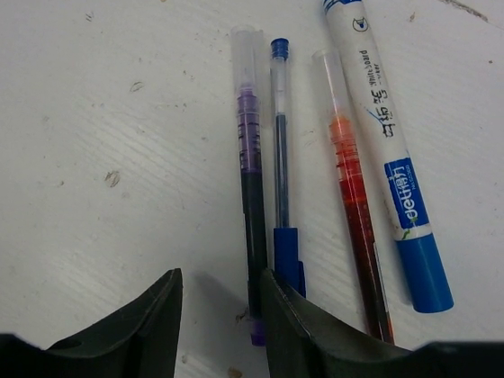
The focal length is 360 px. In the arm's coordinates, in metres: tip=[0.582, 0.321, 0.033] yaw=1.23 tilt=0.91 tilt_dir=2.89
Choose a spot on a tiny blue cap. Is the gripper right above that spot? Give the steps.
Tiny blue cap: at (281, 44)
Spot straight below the gripper: (223, 257)
Offset right in the picture: about 0.026 m
Offset up in the picture: about 0.094 m
Picture right, in the arm's axes = (cos(yaw), sin(yaw)) = (cos(1.23), sin(1.23)) = (0.334, 0.942)
Picture up, in the arm's axes = (-sin(yaw), cos(yaw)) = (-0.942, 0.334)
Move = offset right * picture right + offset up * picture up = 0.026 * (0.334, 0.942) + 0.094 * (-0.942, 0.334) = (-0.080, 0.056) m
New position = tip + move = (0.582, 0.321) + (-0.080, 0.056) = (0.502, 0.377) m
Length of the move = sqrt((-0.080)^2 + 0.056^2) = 0.098 m
Lined up (within 0.02 m)? 0.098 >= 0.02, so no
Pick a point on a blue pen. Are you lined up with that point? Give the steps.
Blue pen: at (289, 267)
Spot straight below the gripper: (223, 257)
Offset right in the picture: about 0.029 m
Offset up in the picture: about -0.004 m
Picture right, in the arm's axes = (cos(yaw), sin(yaw)) = (cos(1.23), sin(1.23)) = (0.334, 0.942)
Picture up, in the arm's axes = (-sin(yaw), cos(yaw)) = (-0.942, 0.334)
Move = offset right * picture right + offset up * picture up = 0.029 * (0.334, 0.942) + (-0.004) * (-0.942, 0.334) = (0.013, 0.026) m
New position = tip + move = (0.582, 0.321) + (0.013, 0.026) = (0.595, 0.347) m
Length of the move = sqrt(0.013^2 + 0.026^2) = 0.029 m
Lined up (within 0.02 m)? 0.029 >= 0.02, so no
